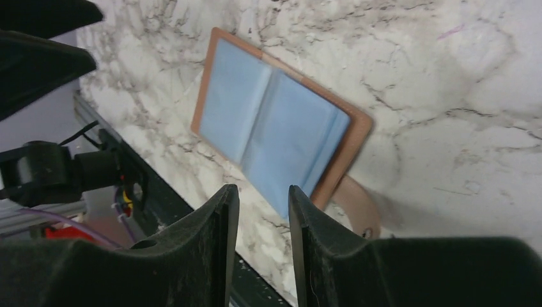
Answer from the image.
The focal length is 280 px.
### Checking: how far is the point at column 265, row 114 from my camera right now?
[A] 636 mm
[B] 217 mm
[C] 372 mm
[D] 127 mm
B

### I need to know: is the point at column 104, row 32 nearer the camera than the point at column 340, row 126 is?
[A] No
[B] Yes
A

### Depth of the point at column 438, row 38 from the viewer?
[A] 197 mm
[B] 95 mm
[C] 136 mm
C

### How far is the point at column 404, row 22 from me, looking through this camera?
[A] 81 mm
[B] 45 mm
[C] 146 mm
C

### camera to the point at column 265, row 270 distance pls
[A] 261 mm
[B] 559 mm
A

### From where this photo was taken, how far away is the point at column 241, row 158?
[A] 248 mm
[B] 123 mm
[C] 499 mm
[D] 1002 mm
A

